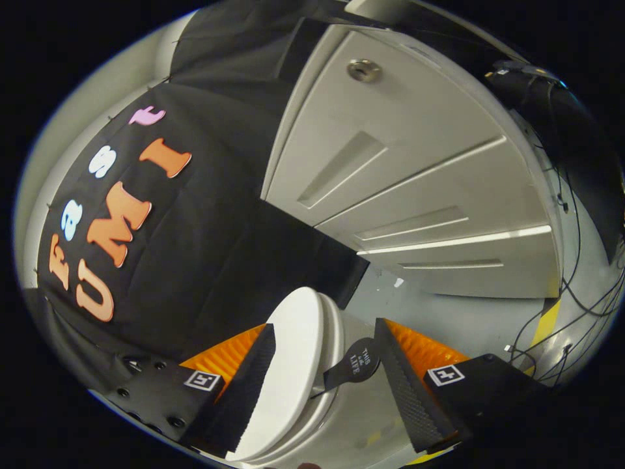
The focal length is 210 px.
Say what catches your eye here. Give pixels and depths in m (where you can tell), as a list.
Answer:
- toilet lid (291,365)
- black cloth wall (213,260): 0.901 m
- white door (422,189)
- toilet seat (318,417)

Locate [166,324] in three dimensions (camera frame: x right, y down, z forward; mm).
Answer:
(-756, 506, 804)

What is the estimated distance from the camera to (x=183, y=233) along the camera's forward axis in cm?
85.5

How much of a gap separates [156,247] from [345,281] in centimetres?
99.2

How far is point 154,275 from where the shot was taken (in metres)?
0.792

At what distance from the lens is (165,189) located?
830 millimetres

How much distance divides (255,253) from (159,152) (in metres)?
0.815

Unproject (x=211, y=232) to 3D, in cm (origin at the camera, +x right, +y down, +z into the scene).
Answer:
(-46.4, -1.2, 90.2)

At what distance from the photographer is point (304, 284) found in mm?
1050

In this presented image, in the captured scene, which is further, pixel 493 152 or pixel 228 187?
pixel 228 187

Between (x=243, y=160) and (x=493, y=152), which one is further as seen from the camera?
(x=243, y=160)

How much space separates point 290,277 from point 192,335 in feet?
2.124

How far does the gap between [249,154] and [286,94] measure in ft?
1.693

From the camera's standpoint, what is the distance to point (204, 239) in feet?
2.918

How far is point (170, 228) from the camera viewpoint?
831 millimetres

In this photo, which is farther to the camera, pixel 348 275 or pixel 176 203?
pixel 348 275

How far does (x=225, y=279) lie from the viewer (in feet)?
3.007

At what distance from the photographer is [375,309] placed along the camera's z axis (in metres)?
0.690
